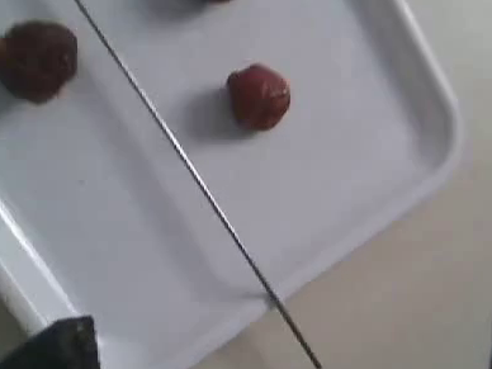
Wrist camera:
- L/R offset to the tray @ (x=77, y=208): 3.0 inches to the left
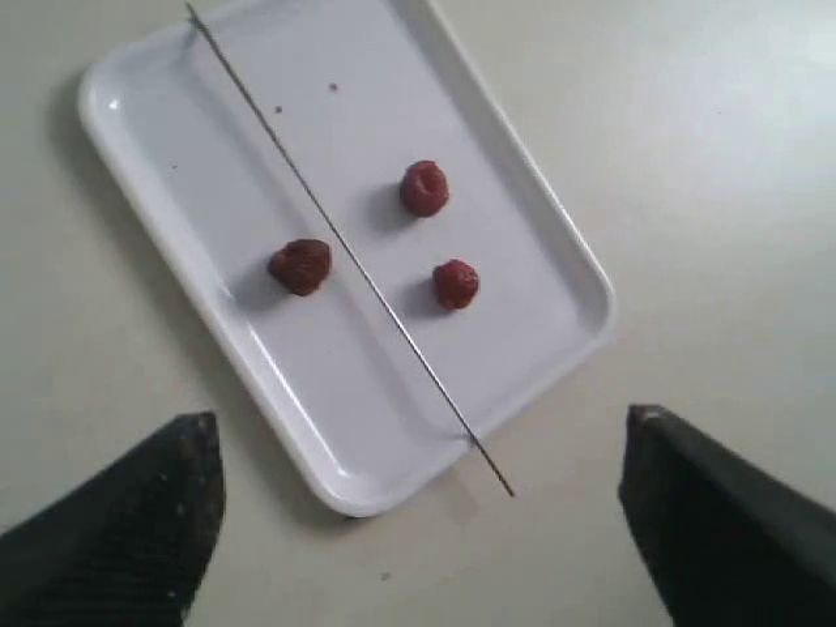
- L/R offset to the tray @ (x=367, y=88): 1.1 inches to the left
